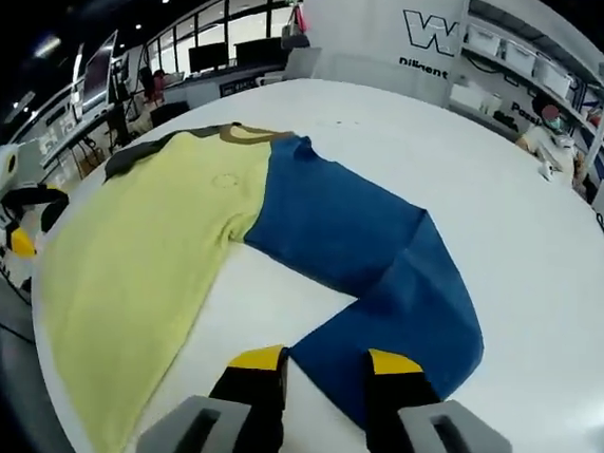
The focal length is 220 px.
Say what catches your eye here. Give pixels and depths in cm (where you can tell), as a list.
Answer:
- blue sleeve [377,269]
- garment [150,259]: 16.2 cm

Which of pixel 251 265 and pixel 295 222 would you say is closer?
pixel 251 265

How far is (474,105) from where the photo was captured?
1203 millimetres

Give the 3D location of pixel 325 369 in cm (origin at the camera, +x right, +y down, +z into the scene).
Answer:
(1.2, 7.9, 10.5)

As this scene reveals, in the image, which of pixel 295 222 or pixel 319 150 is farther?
pixel 319 150

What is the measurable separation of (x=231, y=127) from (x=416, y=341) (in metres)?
0.404

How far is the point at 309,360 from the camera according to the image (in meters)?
0.110

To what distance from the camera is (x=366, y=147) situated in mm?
306

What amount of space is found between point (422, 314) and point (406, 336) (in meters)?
0.018

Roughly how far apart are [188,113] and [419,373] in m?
0.729

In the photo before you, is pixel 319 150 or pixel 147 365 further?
pixel 319 150

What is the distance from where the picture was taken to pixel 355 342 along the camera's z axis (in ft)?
0.375

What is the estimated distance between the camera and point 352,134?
0.339 metres

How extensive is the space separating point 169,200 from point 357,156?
0.786ft

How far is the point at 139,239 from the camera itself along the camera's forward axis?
179mm

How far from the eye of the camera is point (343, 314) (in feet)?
0.422

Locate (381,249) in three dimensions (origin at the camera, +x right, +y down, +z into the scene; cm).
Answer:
(6.1, 1.7, 16.2)

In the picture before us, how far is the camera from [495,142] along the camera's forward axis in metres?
0.464
